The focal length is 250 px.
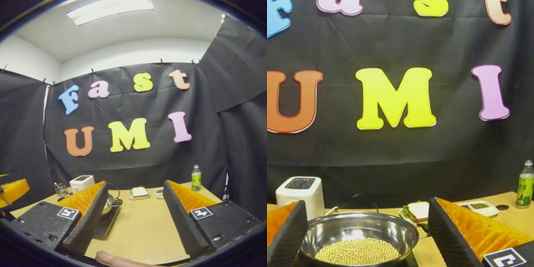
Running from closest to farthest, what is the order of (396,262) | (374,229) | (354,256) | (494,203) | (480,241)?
1. (480,241)
2. (396,262)
3. (354,256)
4. (374,229)
5. (494,203)

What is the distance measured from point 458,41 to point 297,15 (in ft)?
2.59

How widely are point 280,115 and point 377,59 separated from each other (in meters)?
0.50

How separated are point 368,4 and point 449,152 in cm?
86.8

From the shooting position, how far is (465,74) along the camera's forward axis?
1.07 metres

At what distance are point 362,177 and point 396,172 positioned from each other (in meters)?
0.14

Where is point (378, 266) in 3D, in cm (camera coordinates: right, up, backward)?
(-2.6, -24.3, -33.0)

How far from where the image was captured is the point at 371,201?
3.188 ft

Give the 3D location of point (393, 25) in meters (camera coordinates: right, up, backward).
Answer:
(-0.021, 0.560, -1.007)

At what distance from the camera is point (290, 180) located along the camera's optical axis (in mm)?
731

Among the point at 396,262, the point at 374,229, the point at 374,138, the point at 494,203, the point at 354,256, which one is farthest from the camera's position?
the point at 374,138

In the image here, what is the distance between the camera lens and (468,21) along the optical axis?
3.556 ft

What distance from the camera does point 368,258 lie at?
0.42 metres

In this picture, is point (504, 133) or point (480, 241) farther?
point (504, 133)

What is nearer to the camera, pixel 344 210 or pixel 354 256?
pixel 354 256

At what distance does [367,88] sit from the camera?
98.8cm

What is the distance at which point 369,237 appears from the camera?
1.701 ft

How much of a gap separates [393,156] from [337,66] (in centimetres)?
49.5

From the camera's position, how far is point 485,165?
104.9cm

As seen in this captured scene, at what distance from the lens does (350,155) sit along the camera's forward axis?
37.85 inches

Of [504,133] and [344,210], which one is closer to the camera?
[344,210]

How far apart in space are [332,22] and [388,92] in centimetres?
44.3

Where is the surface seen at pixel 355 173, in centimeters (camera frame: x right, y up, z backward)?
(-17.9, -18.8, -95.9)
